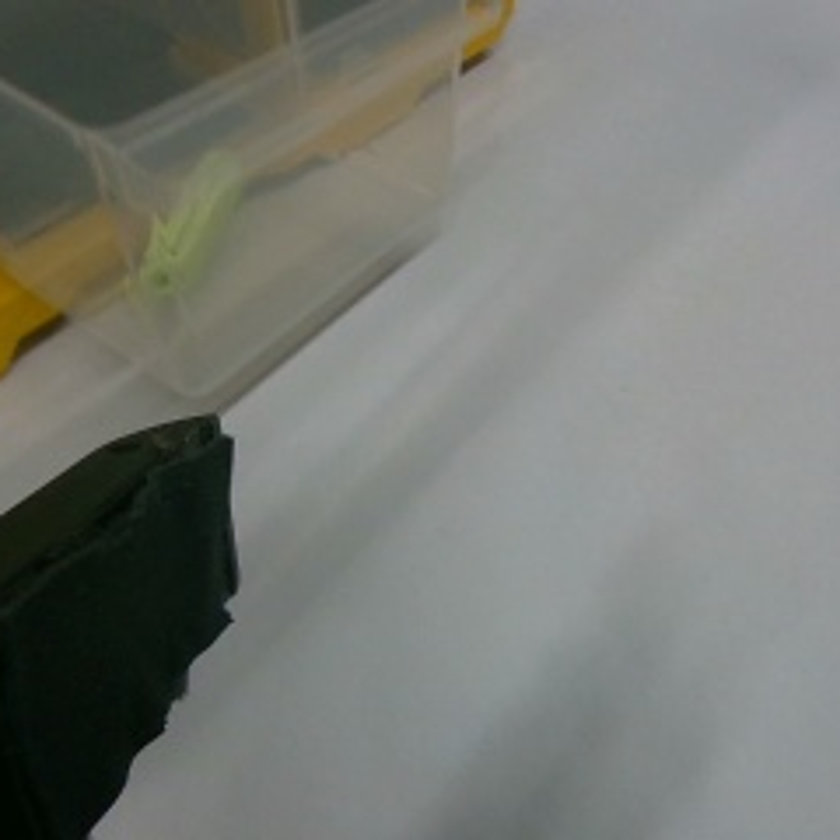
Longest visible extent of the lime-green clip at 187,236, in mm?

36mm

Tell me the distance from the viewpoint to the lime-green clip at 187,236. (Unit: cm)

15.9cm

